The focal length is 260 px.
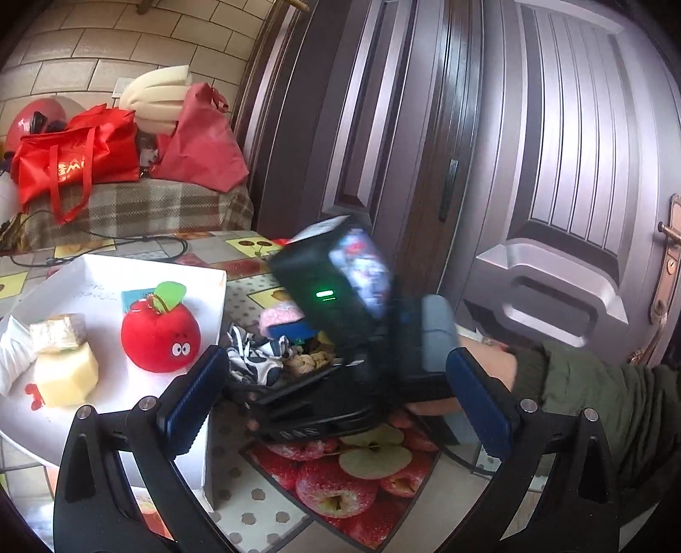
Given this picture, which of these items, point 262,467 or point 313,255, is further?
point 262,467

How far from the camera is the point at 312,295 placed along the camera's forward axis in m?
0.109

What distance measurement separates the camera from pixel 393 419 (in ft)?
0.419

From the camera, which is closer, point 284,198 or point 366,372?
point 366,372

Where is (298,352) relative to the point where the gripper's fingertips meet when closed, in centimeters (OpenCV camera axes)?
(-3.8, 4.0, 12.0)

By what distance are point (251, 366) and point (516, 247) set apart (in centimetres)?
63.1

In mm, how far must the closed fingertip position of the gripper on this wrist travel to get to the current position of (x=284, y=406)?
52

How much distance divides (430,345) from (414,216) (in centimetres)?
48.3

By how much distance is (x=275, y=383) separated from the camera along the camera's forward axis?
7.84 inches

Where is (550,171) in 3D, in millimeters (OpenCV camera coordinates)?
(521, -261, 439)

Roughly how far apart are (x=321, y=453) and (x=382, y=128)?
81.7 cm

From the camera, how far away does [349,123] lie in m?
0.774

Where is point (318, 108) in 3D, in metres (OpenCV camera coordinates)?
(-0.067, -0.624, 0.819)

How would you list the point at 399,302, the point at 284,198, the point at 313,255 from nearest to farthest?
the point at 313,255
the point at 399,302
the point at 284,198

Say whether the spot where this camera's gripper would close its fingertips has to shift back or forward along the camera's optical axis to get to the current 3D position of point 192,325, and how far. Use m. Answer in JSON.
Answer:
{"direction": "forward", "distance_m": 0.049}

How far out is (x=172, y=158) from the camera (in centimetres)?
56.1

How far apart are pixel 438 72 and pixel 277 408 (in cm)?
71.4

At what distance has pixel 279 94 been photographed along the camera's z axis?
0.714 m

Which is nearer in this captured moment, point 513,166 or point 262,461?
point 262,461

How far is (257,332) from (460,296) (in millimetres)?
543

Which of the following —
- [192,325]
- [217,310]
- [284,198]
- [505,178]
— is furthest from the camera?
[284,198]

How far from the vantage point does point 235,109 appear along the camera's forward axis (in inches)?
32.65

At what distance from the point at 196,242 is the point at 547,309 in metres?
0.858

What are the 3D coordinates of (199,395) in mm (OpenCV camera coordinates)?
(-50, 43, 79)

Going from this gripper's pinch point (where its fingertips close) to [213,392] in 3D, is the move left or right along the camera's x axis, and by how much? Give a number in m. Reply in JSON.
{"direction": "left", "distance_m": 0.049}

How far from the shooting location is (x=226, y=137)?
63.9 cm

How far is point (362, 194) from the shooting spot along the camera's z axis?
0.787 meters
